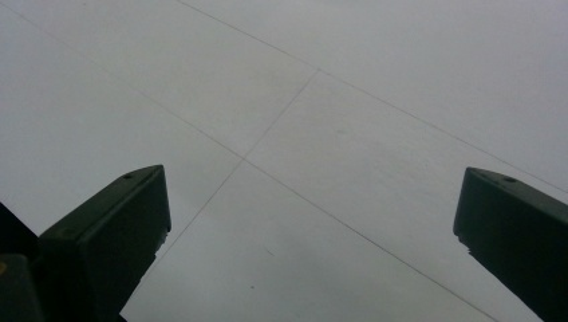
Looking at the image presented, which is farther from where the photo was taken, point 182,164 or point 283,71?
point 283,71

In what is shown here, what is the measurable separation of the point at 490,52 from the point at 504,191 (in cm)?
20.5

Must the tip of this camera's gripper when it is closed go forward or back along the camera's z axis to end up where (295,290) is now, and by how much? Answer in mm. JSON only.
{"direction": "forward", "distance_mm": 46}

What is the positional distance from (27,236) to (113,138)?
0.076 meters

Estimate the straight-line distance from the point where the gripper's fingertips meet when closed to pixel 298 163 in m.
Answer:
0.078

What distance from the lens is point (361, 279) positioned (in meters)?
0.160

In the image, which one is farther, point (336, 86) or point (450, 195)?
point (336, 86)

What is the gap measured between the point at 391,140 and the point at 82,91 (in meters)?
0.229

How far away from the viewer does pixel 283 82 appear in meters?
0.218

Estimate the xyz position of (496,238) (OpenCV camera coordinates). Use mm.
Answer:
(59, 21, 80)

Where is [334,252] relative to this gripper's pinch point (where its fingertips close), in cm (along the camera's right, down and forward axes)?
(2.0, 4.4, 5.3)

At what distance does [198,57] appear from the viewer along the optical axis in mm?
231

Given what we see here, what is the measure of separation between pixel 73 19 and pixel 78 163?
148 mm

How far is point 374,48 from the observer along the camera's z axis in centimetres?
23.1

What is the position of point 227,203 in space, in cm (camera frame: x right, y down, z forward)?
(-3.4, 2.6, 17.9)

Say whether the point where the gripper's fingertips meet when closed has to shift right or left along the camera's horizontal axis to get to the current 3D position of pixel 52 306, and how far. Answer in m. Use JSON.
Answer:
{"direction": "left", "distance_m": 0.052}

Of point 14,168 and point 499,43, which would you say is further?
point 499,43

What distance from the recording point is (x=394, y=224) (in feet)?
0.562

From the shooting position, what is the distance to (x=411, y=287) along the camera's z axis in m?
0.157

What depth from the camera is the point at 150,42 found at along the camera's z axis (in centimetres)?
23.9

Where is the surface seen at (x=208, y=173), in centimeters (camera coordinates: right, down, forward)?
(-4.8, 0.8, 18.8)

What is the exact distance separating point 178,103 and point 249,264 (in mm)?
125

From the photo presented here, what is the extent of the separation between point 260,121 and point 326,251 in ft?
0.318

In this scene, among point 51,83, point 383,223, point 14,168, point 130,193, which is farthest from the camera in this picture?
point 51,83

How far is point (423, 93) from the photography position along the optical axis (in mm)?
211

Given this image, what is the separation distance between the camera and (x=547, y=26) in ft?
0.778

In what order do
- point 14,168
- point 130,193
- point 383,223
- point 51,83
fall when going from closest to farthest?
point 130,193 → point 383,223 → point 14,168 → point 51,83
